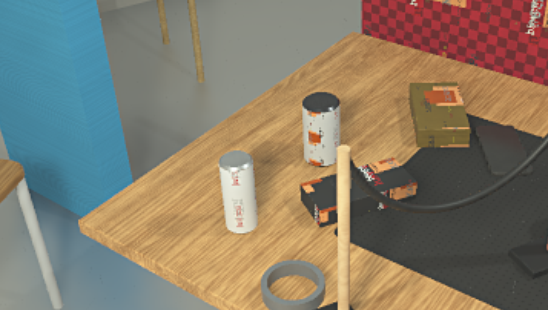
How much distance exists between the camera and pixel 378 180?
4.281ft

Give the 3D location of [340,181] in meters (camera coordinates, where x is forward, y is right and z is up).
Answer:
(0.924, 0.078, -0.032)

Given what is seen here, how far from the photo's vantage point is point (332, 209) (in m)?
1.26

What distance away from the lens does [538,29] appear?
1611 millimetres

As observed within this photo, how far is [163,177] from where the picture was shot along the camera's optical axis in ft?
4.62

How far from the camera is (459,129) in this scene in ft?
4.64

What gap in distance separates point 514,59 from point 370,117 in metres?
0.38

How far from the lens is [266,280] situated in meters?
1.14

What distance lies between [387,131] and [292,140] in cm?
18.3

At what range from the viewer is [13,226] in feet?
7.84

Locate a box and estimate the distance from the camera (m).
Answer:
(361, 204), 1.276 m

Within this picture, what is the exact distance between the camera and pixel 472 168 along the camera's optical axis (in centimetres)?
138.1

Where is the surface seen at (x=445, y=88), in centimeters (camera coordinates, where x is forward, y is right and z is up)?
(153.5, 33.7, 13.0)

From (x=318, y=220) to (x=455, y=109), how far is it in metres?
0.39
